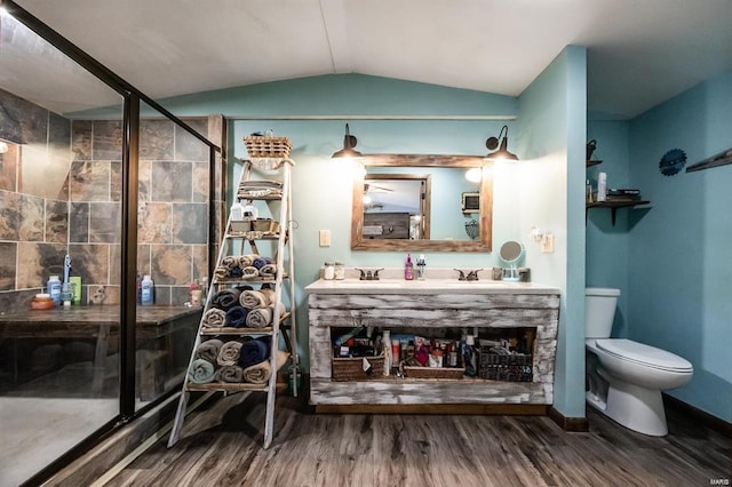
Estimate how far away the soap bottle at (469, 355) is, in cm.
211.3
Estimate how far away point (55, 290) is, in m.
2.150
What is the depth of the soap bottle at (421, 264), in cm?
243.9
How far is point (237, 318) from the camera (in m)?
1.802
